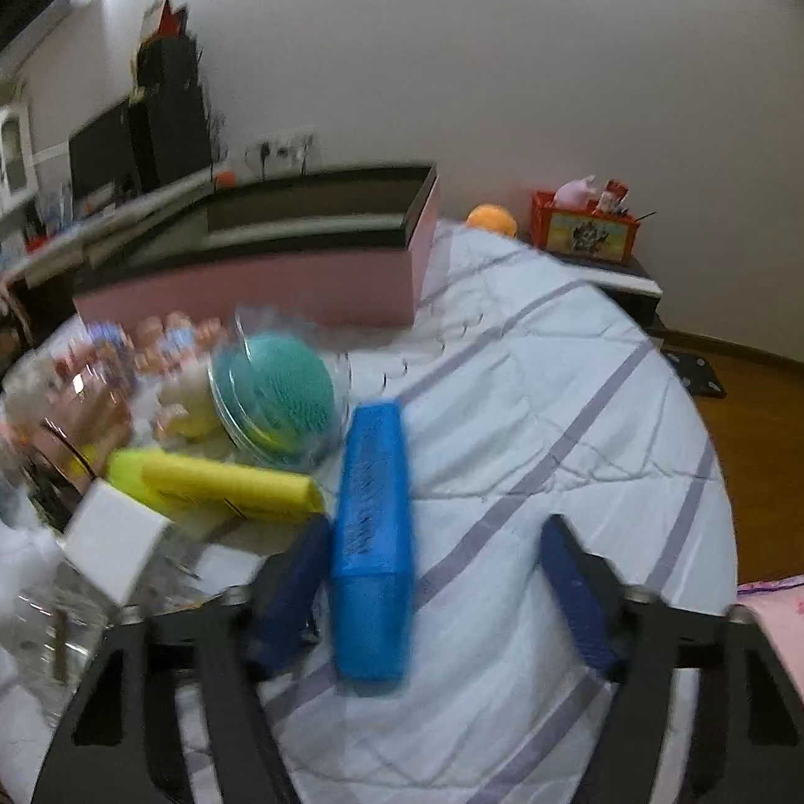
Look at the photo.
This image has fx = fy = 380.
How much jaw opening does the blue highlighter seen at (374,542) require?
2.4 centimetres
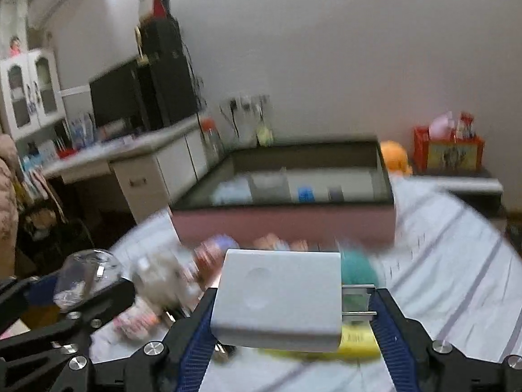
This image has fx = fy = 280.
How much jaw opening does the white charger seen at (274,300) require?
4.8 centimetres
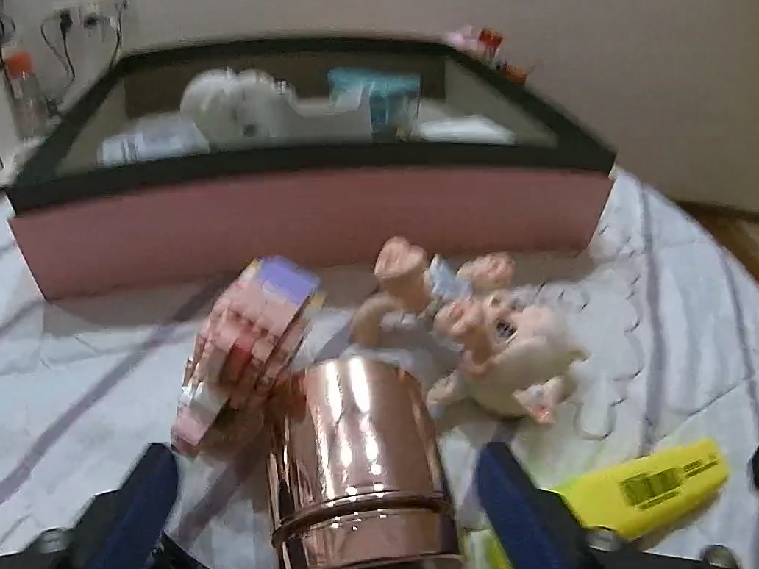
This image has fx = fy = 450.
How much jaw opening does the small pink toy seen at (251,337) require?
2.4 centimetres
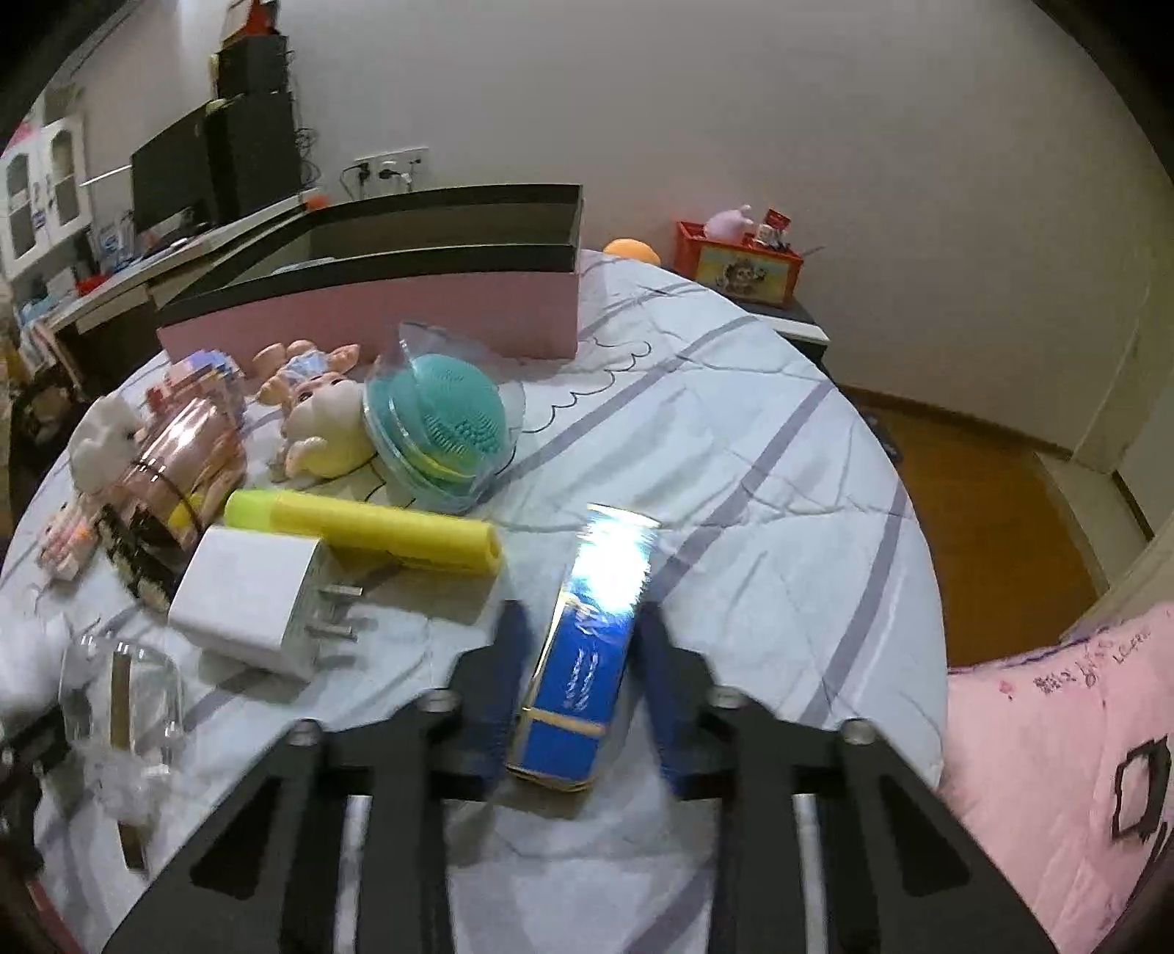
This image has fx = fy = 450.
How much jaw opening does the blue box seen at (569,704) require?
1.9 centimetres
